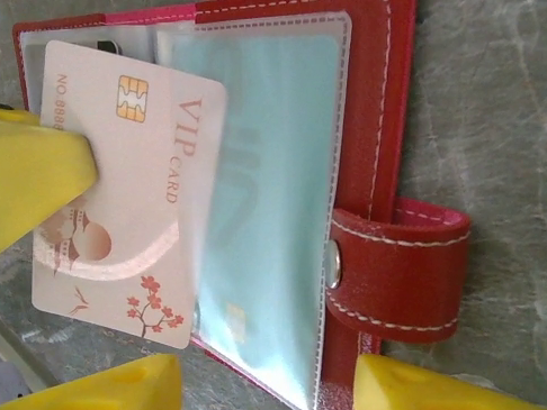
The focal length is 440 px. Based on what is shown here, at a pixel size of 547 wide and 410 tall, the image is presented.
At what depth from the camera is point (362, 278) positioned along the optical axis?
0.080 m

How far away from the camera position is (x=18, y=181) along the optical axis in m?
0.112

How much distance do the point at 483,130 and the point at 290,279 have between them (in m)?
0.052

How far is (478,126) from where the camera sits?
7.9cm

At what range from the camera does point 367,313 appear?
0.266 ft

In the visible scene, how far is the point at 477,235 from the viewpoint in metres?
0.083

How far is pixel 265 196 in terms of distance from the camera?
0.348ft

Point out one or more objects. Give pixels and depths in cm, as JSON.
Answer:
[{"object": "pale card", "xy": [126, 202], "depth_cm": 12.9}, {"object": "teal card", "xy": [268, 158], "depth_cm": 10.3}, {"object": "open card holder", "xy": [386, 79], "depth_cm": 8.2}]

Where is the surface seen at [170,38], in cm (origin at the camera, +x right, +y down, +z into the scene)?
(-2.8, -4.6, 12.0)

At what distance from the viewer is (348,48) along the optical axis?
0.280ft

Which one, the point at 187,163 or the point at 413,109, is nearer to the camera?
the point at 413,109

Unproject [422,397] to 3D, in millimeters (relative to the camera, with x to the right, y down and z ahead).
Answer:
(24, 31, 71)

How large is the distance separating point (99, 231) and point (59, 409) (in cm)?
7.2

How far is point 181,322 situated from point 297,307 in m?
0.048

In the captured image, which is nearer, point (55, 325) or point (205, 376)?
point (205, 376)

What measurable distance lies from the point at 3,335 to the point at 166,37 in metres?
0.263

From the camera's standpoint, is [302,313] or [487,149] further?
[302,313]

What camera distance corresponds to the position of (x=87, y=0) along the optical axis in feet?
0.487
